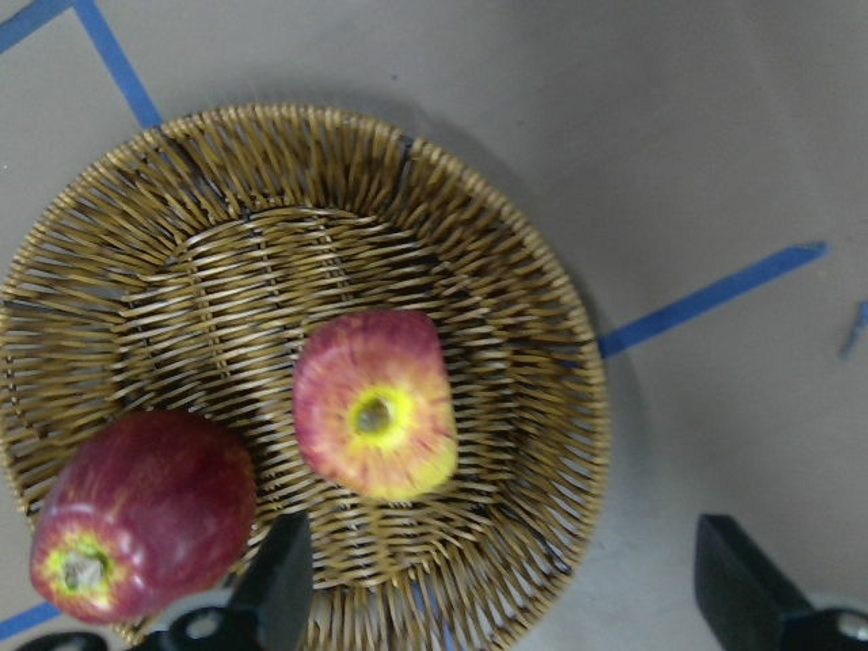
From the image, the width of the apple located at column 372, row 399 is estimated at 5 centimeters.
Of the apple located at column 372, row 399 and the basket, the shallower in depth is the apple.
